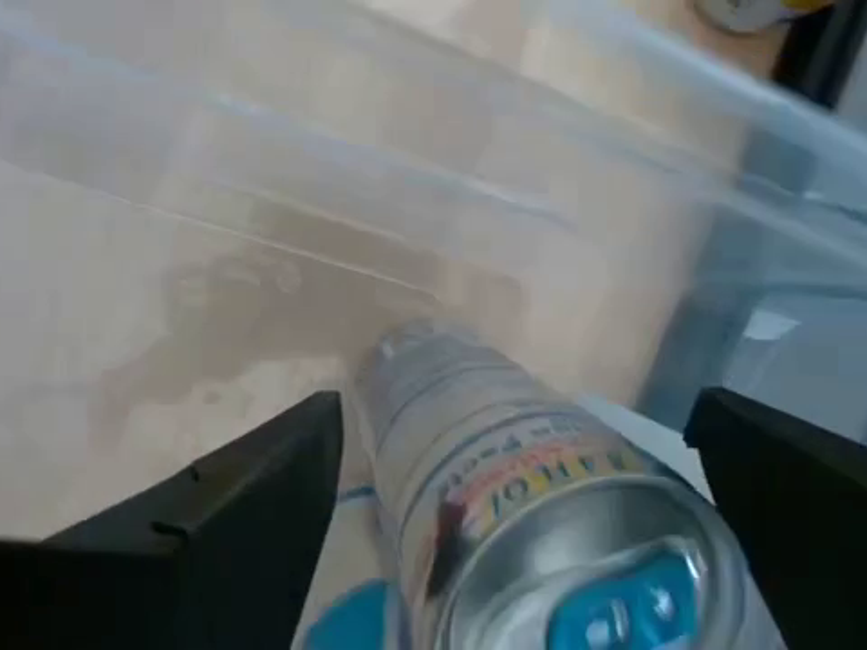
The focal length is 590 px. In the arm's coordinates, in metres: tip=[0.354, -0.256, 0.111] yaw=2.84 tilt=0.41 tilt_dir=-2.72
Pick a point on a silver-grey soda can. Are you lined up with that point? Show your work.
Silver-grey soda can: pixel (568, 551)
Spot straight below the gripper: (513, 421)
Error right in the picture ≈ -0.001 m
Error up in the picture ≈ -0.014 m
Picture right, in the arm's axes = (cos(yaw), sin(yaw)) = (cos(2.84), sin(2.84)) = (-0.955, 0.297)
Picture up, in the arm's axes = (-sin(yaw), cos(yaw)) = (-0.297, -0.955)
Move = error right * picture right + error up * picture up = -0.001 * (-0.955, 0.297) + (-0.014) * (-0.297, -0.955) = (0.005, 0.013) m
Target = tip + move = (0.354, -0.256) + (0.005, 0.013) = (0.359, -0.243) m
Length of the move = sqrt(0.005^2 + 0.013^2) = 0.014 m
Lined up (within 0.02 m)? 0.014 < 0.02, so yes
